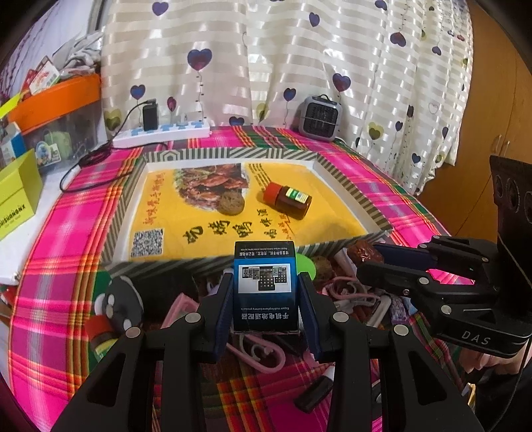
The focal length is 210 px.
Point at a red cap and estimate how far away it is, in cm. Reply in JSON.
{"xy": [270, 194], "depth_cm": 25.0}
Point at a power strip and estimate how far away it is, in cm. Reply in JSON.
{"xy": [195, 129], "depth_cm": 43.8}
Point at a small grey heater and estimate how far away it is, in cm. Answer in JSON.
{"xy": [320, 113], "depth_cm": 51.8}
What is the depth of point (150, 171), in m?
0.30
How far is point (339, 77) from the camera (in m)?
0.50
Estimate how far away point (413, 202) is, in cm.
37.5
